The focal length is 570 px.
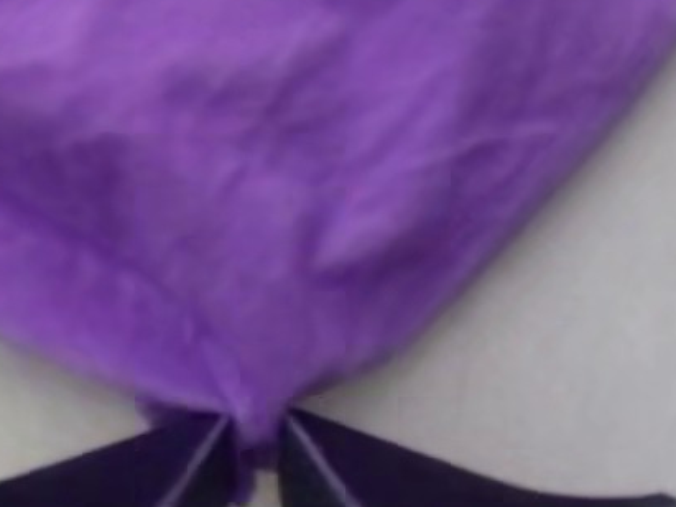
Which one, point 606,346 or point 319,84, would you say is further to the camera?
point 606,346

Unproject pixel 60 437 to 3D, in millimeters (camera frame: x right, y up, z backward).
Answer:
(-57, -39, -104)

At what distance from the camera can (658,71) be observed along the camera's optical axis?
136mm

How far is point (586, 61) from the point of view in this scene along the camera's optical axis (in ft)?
0.348

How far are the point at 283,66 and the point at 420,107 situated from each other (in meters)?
0.024

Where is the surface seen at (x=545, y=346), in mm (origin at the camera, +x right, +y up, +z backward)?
(54, -23, -139)

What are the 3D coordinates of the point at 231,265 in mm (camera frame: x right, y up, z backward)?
(-17, -2, -92)

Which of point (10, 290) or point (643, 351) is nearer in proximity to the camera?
point (10, 290)

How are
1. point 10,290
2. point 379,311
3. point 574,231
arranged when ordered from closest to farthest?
point 10,290, point 379,311, point 574,231

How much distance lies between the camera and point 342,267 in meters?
0.095

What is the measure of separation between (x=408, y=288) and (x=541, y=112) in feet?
0.143

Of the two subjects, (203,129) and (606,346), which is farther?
(606,346)

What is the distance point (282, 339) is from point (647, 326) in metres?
0.119

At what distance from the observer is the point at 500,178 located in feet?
0.342

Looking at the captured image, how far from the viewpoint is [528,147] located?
0.344 ft

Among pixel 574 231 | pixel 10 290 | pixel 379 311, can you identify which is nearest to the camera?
pixel 10 290

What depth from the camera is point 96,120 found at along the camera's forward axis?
0.260 ft

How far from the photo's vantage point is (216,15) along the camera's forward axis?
0.084m

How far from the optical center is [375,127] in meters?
0.094

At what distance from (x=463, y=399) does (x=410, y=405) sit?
1.4 centimetres

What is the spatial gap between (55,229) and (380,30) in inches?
2.54

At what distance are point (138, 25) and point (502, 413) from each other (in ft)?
0.401

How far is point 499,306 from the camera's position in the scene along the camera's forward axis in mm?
132
